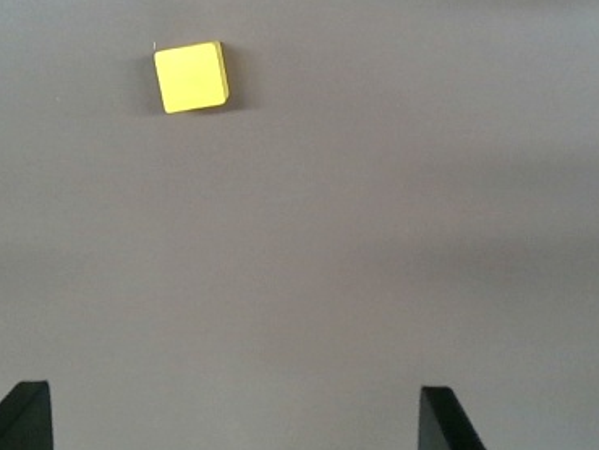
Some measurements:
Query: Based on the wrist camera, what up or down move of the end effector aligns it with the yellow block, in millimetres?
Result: Target offset 99 mm up.
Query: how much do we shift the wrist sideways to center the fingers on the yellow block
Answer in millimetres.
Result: It comes to 58 mm to the left.
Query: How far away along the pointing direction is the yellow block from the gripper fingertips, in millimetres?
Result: 338 mm.
